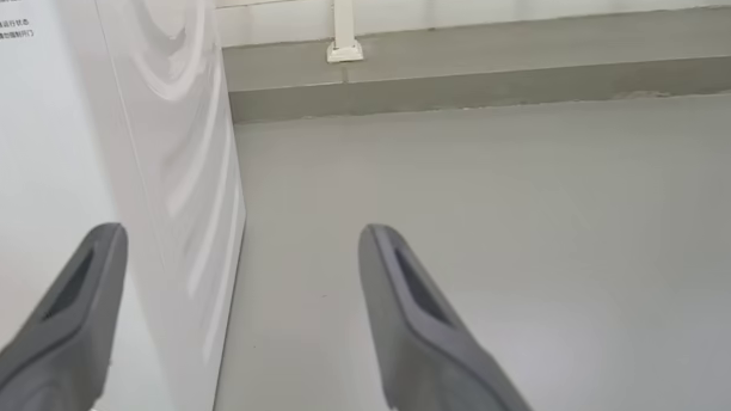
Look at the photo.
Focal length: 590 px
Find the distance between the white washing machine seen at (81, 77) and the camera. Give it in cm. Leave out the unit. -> 31.6
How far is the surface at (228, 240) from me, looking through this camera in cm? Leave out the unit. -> 74.9
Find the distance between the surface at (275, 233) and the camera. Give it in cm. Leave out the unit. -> 89.7
